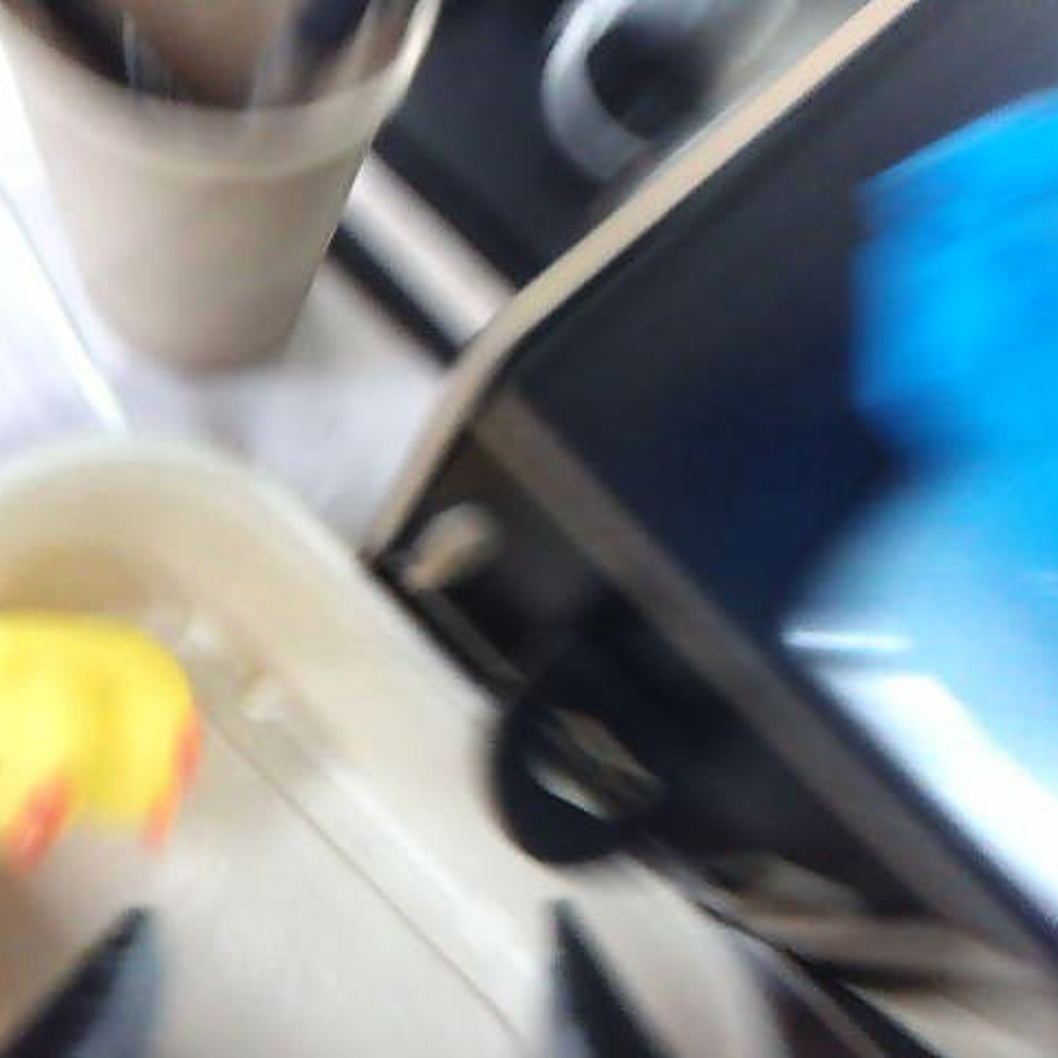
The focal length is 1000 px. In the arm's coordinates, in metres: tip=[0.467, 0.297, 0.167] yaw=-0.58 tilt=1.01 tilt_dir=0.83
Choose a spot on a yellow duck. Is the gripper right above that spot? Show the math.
Yellow duck: pixel (49, 721)
Spot straight below the gripper: (258, 957)
Offset right in the picture ≈ -0.043 m
Offset up in the picture ≈ 0.034 m
Picture right, in the arm's axes = (cos(yaw), sin(yaw)) = (cos(-0.58), sin(-0.58)) = (0.836, -0.548)
Picture up, in the arm's axes = (-sin(yaw), cos(yaw)) = (0.548, 0.836)
Move = offset right × picture right + offset up × picture up = -0.043 × (0.836, -0.548) + 0.034 × (0.548, 0.836) = (-0.017, 0.052) m
New position = tip + move = (0.467, 0.297) + (-0.017, 0.052) = (0.450, 0.349) m
Distance to move = √((-0.017)² + 0.052²) = 0.055 m
Lined up (within 0.02 m)? 0.055 ≥ 0.02, so no
